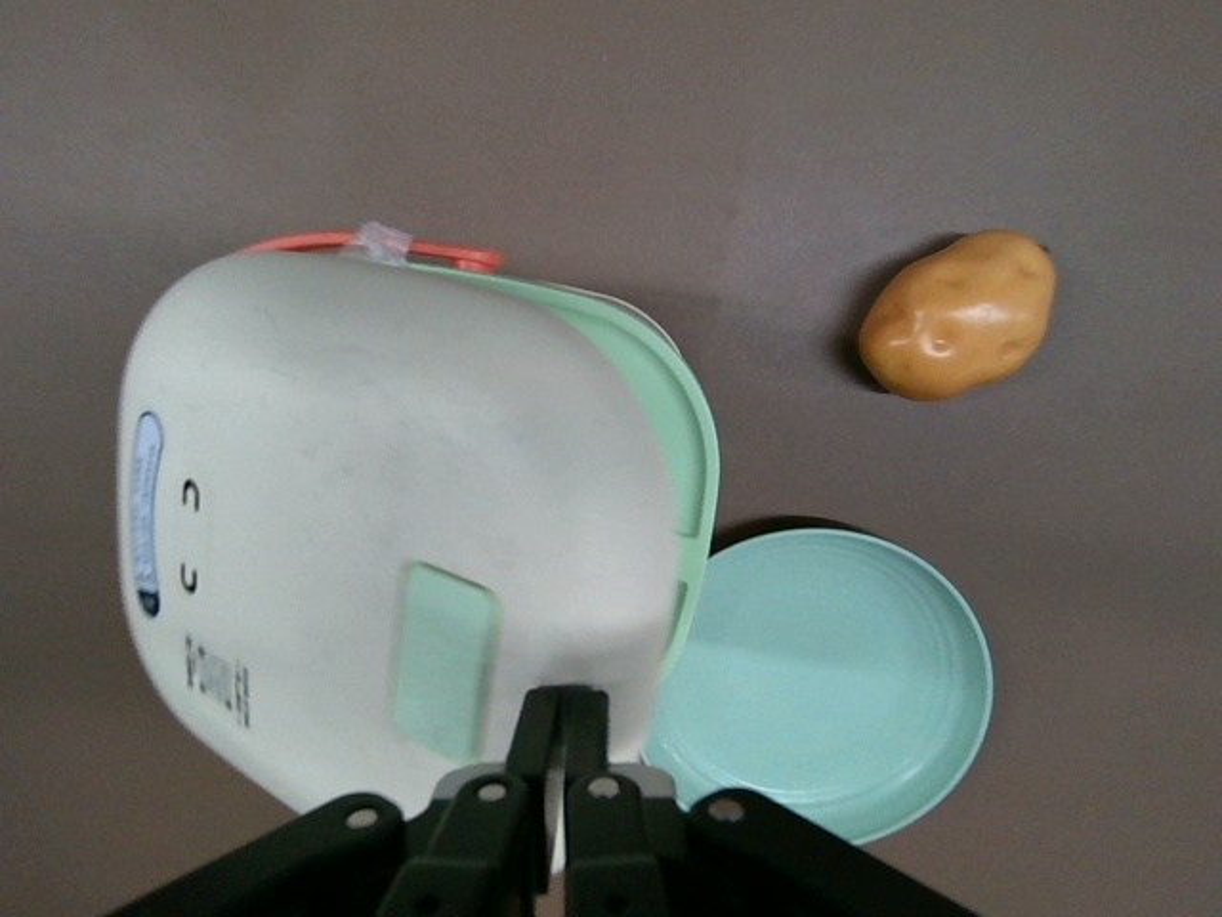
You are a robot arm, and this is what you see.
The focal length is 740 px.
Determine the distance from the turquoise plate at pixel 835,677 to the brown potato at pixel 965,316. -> 8.4in
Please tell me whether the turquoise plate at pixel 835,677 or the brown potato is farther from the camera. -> the turquoise plate
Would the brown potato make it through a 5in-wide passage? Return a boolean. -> true
